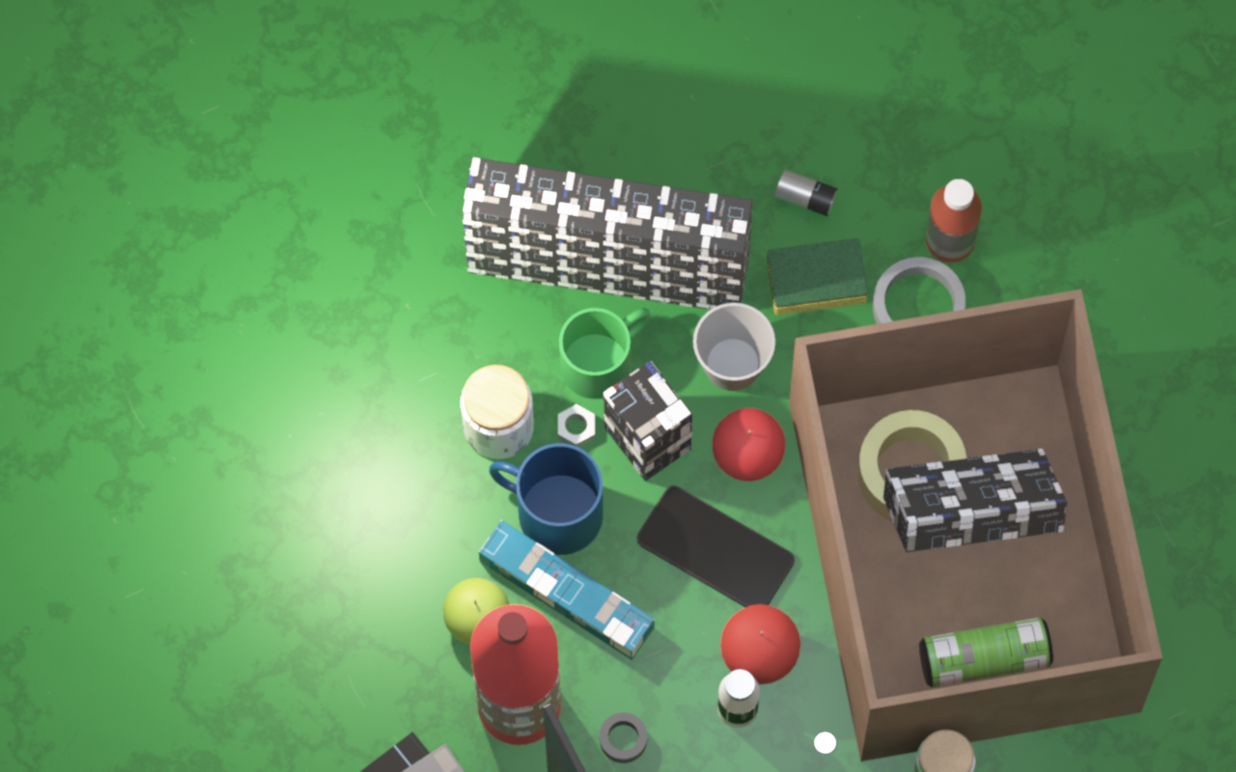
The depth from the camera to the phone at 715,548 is 5.27 m.
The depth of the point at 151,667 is 5.24 m.
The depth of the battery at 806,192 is 5.37 m.
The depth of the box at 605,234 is 5.19 m.
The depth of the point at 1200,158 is 5.41 m.
